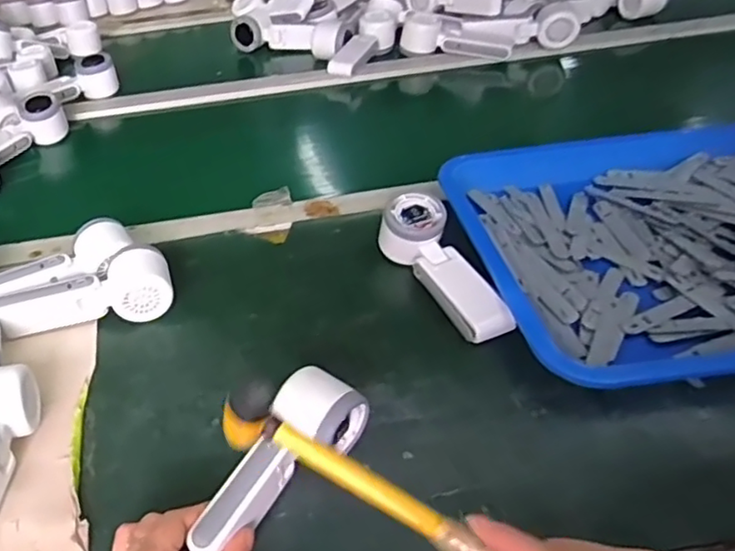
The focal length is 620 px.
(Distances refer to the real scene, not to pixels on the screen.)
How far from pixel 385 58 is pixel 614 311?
622mm

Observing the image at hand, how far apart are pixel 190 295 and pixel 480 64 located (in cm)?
65.9

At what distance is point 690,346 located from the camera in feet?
1.905

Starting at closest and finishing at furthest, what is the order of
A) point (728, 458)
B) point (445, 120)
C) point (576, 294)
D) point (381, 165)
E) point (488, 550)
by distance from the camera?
1. point (488, 550)
2. point (728, 458)
3. point (576, 294)
4. point (445, 120)
5. point (381, 165)

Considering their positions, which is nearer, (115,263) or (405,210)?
(115,263)

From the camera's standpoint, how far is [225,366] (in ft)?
1.732

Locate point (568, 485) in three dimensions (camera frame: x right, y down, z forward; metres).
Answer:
(0.140, 0.154, 0.488)

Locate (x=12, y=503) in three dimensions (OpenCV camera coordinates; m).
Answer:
(-0.263, 0.170, 0.411)

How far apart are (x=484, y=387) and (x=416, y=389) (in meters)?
0.056

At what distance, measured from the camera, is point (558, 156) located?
0.760 meters

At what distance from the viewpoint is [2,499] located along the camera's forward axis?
0.409 meters

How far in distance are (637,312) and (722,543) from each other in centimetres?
20.1

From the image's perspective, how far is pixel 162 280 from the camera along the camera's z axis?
55.3 cm

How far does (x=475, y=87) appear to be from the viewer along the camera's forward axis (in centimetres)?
111.9

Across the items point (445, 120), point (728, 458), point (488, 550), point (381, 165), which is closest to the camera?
point (488, 550)

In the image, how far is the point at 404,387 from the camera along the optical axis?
522 mm

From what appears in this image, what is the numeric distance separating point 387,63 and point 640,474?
740 mm

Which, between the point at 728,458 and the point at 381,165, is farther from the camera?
the point at 381,165

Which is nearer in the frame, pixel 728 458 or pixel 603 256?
pixel 728 458

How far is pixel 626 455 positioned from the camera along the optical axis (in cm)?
51.1

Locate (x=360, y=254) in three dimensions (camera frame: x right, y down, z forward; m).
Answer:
(-0.012, -0.021, 0.658)

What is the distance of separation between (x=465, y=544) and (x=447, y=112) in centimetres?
130.9

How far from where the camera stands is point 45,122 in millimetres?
802
